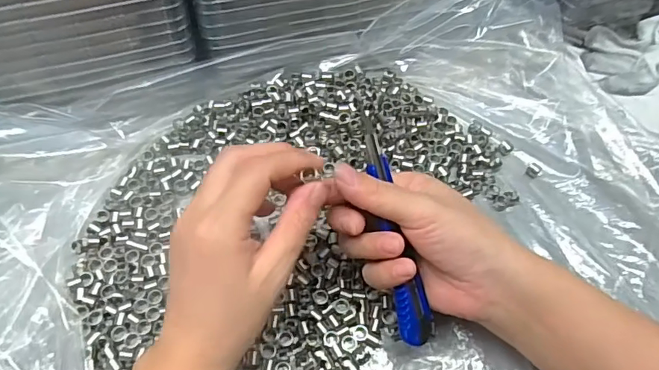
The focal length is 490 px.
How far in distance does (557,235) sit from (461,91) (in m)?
0.146

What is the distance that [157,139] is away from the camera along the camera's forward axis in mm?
399

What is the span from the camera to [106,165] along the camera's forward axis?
0.383 metres

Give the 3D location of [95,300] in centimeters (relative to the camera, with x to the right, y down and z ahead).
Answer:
(-15.7, 7.8, 32.9)

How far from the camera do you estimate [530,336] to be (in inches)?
11.15

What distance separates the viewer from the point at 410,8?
15.99 inches

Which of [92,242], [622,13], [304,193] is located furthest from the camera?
[622,13]

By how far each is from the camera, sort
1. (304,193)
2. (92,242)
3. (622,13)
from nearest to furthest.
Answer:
1. (304,193)
2. (92,242)
3. (622,13)

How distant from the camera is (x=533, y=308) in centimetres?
27.5

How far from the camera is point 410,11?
407mm

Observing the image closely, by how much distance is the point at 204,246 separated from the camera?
237 mm

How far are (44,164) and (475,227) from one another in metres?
0.327

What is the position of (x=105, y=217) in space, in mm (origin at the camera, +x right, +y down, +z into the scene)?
(-164, 24, 360)

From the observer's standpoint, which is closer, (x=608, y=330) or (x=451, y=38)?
(x=608, y=330)

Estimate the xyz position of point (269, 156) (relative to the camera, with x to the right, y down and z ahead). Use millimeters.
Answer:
(-31, -15, 255)

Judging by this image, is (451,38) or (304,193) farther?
(451,38)

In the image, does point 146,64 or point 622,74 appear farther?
point 622,74

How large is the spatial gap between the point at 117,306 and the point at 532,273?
0.261 m

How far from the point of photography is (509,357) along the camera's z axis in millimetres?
324

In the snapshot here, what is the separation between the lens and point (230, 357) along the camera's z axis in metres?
0.252

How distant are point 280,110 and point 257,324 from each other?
0.656 feet

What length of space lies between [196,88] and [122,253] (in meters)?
0.150

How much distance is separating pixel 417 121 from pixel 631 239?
0.595ft
